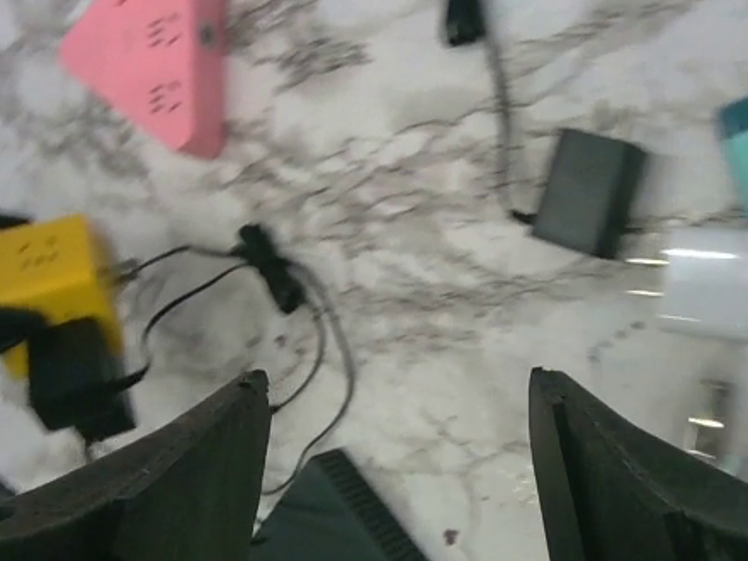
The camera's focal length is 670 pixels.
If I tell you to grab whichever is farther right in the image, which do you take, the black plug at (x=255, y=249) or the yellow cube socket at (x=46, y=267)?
The black plug
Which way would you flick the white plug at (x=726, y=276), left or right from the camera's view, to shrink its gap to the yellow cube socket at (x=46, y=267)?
Left
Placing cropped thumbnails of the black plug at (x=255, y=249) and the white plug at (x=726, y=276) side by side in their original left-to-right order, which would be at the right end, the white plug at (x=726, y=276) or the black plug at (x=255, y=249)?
The white plug
